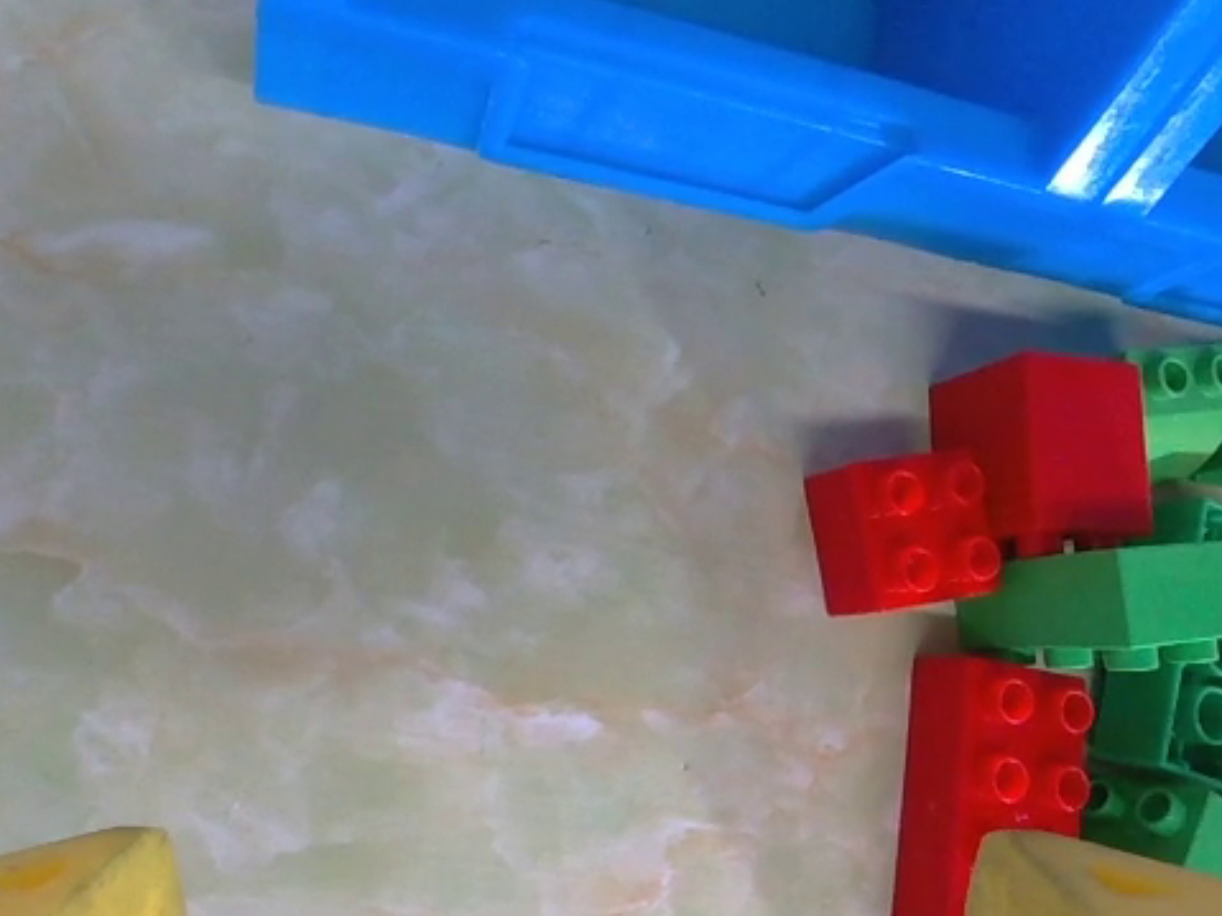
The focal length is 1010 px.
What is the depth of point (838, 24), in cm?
24.2
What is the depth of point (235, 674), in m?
0.183
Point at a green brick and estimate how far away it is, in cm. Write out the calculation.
Location: (1131, 608)
Opposite edges: (1098, 552), (1110, 669)
Size in the image = sqrt((1110 - 1098)**2 + (669 - 552)**2) = 118 px
True size ~ 2.3 cm
Distance = focal length * true size / size in the image = 1010 * 2.3 / 118 = 19.7 cm
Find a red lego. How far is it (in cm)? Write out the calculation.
Location: (899, 524)
Opposite edges: (818, 547), (986, 516)
Size in the image = sqrt((986 - 818)**2 + (547 - 516)**2) = 171 px
True size ~ 3.6 cm
Distance = focal length * true size / size in the image = 1010 * 3.6 / 171 = 21.3 cm
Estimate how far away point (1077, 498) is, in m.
0.209
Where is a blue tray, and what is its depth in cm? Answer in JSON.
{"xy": [1098, 90], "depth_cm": 17.4}
